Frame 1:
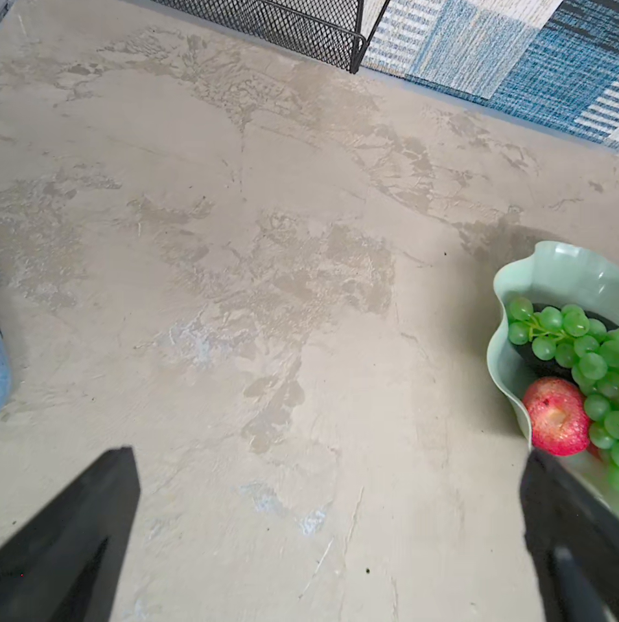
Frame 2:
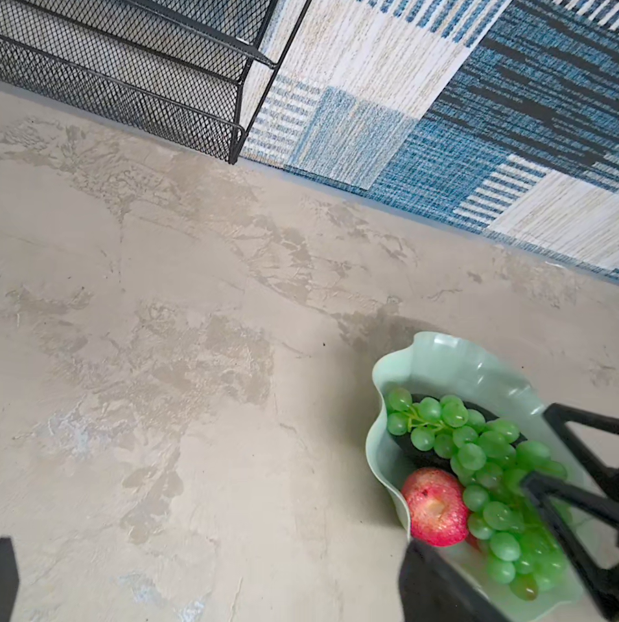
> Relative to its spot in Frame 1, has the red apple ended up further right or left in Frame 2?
left
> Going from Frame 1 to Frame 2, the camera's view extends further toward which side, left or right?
right
